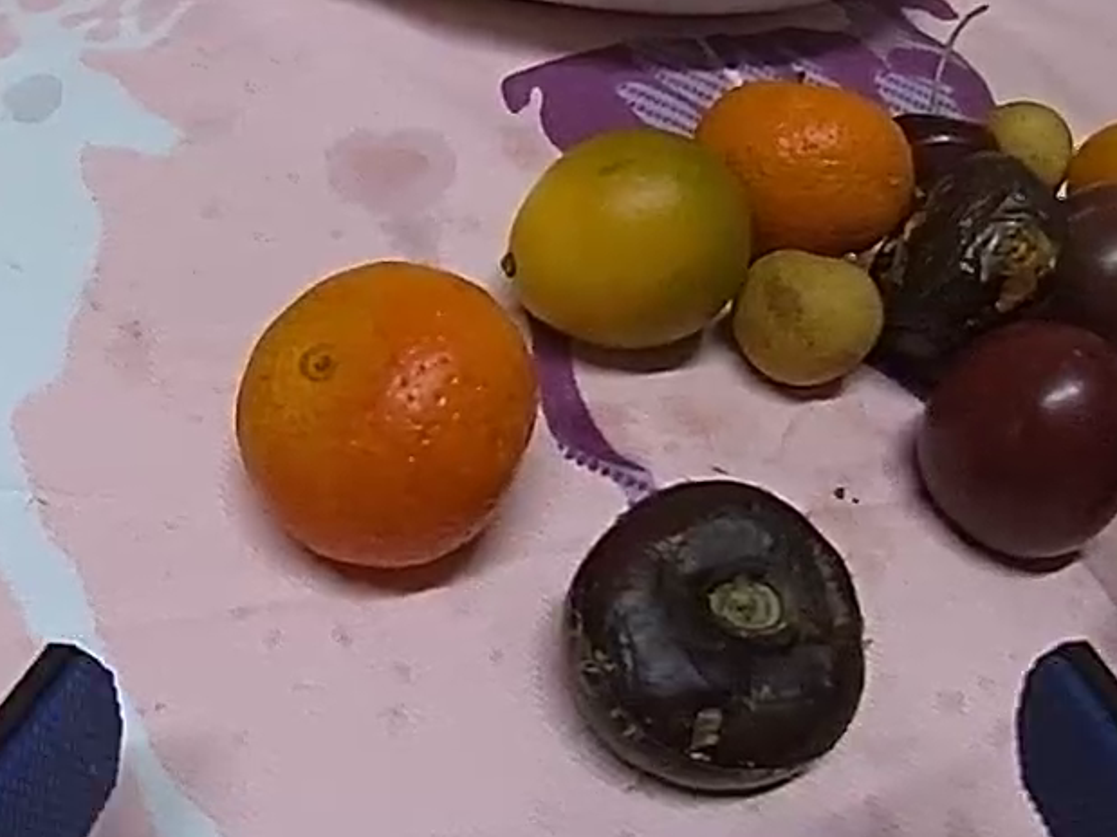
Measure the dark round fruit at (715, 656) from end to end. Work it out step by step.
Real span ≈ 4.3 cm
Edges: (715, 480), (715, 796)
Span in the image = 796 - 480 = 316 px
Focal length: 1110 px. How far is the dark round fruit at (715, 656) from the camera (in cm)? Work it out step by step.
Distance = focal length * real span / span in the image = 1110 * 4.3 / 316 = 15.1 cm
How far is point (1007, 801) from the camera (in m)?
0.146
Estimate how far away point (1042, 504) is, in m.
0.164
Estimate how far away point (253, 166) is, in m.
0.214
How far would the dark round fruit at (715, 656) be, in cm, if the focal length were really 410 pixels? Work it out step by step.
Distance = focal length * real span / span in the image = 410 * 4.3 / 316 = 5.6 cm
